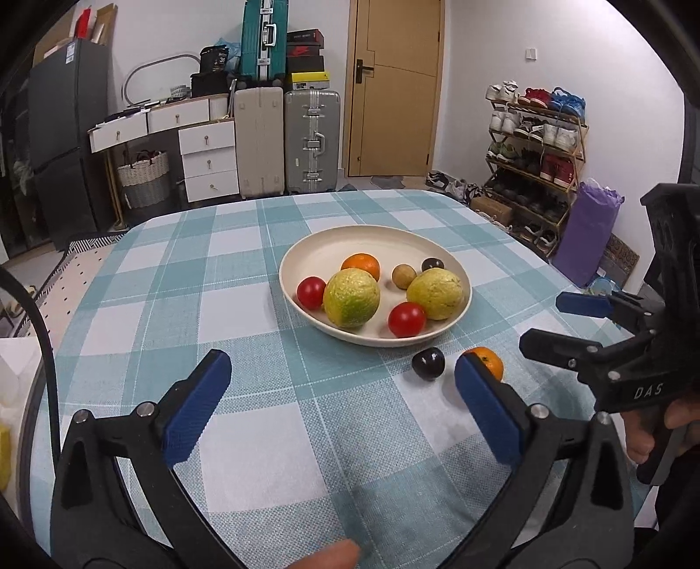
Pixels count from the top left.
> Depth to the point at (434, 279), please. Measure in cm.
Its depth is about 25.8cm.
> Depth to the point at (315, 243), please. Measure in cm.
Its depth is about 37.7cm.
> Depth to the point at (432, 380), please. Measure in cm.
Its depth is about 22.8cm.
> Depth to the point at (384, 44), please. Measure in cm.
Its depth is about 177.8cm.
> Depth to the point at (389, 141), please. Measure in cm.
Its depth is about 238.7cm.
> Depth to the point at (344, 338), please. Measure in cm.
Its depth is about 23.8cm.
